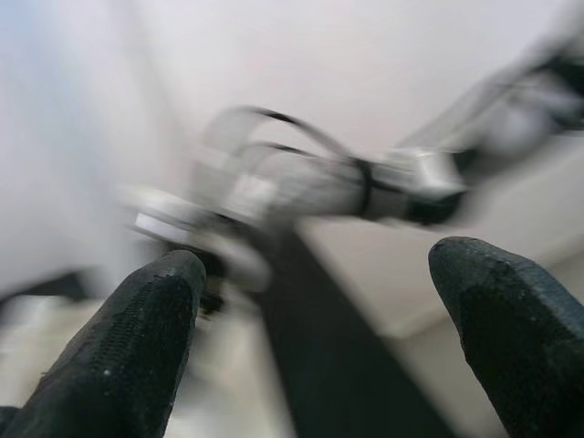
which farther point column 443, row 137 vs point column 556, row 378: point column 443, row 137
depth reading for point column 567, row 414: 58 mm
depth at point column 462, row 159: 344 mm
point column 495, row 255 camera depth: 80 mm
